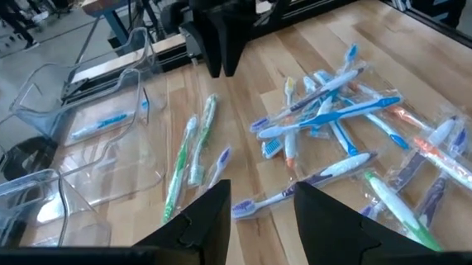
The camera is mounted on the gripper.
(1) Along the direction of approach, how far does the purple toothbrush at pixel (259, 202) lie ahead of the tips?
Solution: 18.4 cm.
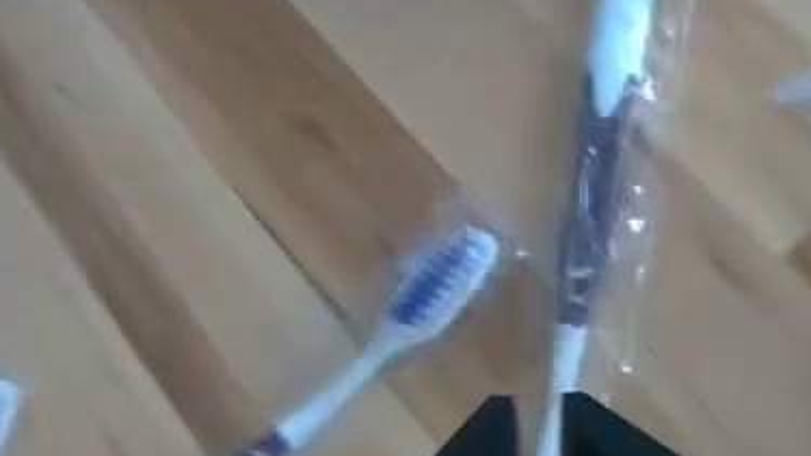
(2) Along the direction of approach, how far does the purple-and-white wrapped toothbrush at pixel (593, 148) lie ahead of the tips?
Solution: 7.4 cm.
